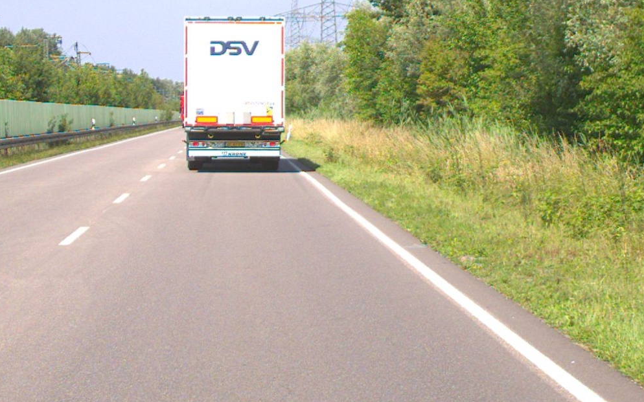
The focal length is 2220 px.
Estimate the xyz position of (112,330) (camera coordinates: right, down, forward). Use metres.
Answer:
(-1.47, 0.90, 15.52)

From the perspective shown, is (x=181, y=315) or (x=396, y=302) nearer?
(x=181, y=315)

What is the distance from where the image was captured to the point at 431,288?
63.6ft

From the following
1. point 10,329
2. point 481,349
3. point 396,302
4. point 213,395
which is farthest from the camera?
point 396,302

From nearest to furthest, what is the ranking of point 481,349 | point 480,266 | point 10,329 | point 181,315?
point 481,349 → point 10,329 → point 181,315 → point 480,266

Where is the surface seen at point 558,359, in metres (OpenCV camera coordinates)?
(1.48, 0.99, 14.03)

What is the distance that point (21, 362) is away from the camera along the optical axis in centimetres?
1361

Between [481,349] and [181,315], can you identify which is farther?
[181,315]

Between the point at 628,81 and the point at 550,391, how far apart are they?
1117 inches

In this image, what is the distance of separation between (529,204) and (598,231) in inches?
283

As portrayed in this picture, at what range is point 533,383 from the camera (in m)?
12.8

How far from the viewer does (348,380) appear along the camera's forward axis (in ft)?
42.2

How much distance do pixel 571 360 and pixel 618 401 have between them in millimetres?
1988

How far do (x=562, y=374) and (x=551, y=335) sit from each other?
7.63ft

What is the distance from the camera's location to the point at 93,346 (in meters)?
14.6

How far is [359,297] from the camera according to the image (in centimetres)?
1858

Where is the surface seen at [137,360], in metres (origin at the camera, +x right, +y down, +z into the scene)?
(-1.15, 0.98, 13.79)

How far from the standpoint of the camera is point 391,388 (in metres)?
12.7

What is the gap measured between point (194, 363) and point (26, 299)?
4726 millimetres

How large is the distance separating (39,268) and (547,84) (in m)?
30.0

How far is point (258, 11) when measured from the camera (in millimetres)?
55392

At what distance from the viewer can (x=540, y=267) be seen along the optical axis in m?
22.4

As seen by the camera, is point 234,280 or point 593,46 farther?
point 593,46
